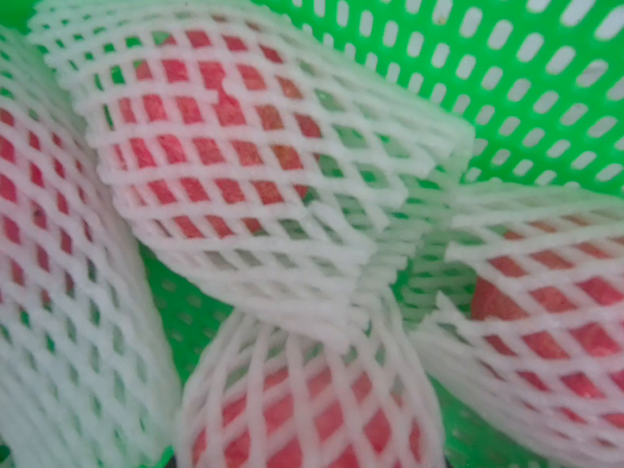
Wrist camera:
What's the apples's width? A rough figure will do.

Maybe 6 cm.

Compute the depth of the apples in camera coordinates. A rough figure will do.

Somewhere near 9 cm.

